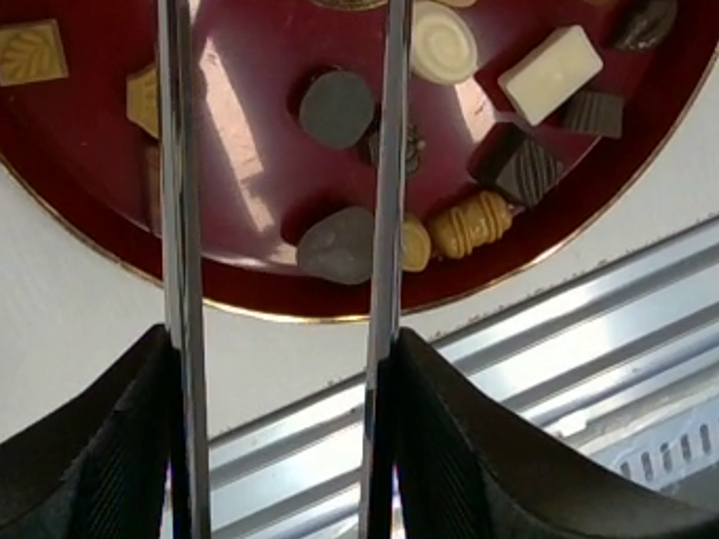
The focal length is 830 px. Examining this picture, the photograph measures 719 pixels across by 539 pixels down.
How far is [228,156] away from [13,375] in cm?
12.2

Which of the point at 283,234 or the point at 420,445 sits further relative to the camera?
the point at 283,234

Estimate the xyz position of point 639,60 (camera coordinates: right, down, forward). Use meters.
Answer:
(0.114, -0.086, 0.343)

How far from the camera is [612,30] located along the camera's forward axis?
336 millimetres

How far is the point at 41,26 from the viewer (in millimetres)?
264

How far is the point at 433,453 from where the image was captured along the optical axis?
0.098 metres

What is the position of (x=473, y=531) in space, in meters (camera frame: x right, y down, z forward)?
(0.010, 0.024, 0.078)

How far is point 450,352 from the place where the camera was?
37.2cm

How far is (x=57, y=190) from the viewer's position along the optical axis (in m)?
0.282

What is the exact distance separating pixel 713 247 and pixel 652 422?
0.090 metres

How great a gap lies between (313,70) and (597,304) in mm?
172

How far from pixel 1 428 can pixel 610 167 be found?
26.8 centimetres

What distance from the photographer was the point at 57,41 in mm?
270

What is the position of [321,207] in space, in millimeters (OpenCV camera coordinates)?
(-15, -25, 326)

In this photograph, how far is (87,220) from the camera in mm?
287

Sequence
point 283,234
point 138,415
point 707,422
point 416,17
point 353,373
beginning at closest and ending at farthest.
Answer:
point 138,415 < point 416,17 < point 283,234 < point 353,373 < point 707,422

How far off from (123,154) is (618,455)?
0.278 metres

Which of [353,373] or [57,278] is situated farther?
[353,373]

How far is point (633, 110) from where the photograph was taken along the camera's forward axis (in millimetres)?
344

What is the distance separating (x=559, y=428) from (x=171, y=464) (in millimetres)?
307

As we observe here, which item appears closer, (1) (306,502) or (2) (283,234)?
(2) (283,234)

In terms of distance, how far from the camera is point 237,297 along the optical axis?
1.018ft

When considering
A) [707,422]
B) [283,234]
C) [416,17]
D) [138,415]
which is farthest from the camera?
[707,422]
